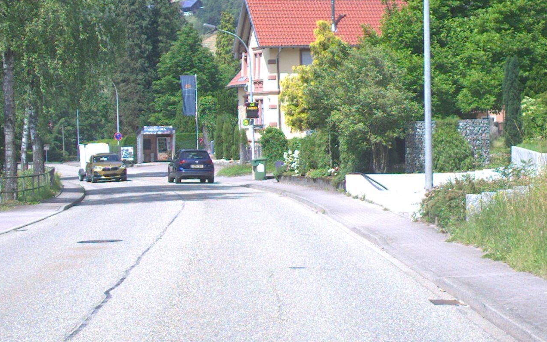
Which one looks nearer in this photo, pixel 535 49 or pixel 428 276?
pixel 428 276

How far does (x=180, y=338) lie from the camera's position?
12119 millimetres

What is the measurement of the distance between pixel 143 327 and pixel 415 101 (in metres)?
34.5

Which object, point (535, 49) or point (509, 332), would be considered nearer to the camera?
point (509, 332)

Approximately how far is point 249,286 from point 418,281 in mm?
2056

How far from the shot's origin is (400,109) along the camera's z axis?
151 feet

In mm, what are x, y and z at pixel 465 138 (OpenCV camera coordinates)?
(6139, -1041, 47055)

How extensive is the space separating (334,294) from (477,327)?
3095 millimetres

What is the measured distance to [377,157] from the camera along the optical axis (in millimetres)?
48903

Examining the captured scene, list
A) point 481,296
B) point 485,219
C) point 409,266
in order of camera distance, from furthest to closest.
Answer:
point 485,219 → point 409,266 → point 481,296

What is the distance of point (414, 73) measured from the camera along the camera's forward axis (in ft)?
156

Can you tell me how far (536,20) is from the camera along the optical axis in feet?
182

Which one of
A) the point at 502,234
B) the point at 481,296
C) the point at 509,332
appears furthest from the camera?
the point at 502,234

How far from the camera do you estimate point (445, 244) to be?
22956mm

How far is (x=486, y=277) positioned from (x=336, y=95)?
3462cm

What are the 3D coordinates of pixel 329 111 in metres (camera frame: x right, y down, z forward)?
(1.96, -2.08, 51.62)

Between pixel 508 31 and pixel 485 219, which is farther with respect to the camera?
pixel 508 31

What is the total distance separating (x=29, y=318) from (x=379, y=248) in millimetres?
10093

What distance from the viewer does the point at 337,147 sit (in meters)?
55.5

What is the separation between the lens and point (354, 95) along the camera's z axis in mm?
46784

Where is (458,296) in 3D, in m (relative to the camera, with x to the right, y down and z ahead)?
(1.95, 1.32, 15.57)

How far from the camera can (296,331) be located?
1261 cm

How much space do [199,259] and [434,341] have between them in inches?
363
